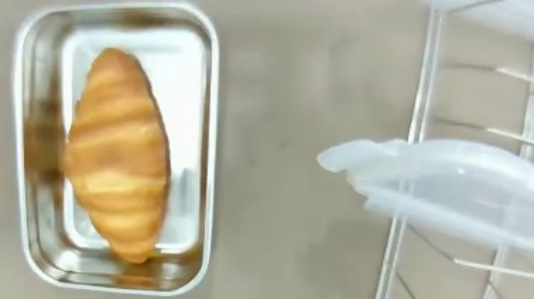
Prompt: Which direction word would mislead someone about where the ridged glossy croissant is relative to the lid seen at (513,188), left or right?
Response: right

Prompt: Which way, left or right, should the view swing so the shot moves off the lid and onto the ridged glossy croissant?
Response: left

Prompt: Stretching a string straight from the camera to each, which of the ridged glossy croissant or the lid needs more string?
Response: the ridged glossy croissant

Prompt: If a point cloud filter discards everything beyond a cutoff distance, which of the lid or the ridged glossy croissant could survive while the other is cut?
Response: the lid

